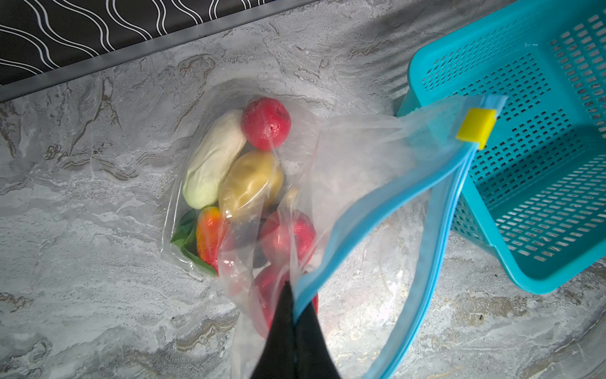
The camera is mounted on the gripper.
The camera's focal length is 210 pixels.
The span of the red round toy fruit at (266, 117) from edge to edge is 6.0 centimeters.
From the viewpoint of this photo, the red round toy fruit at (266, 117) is 25.7 centimeters away.
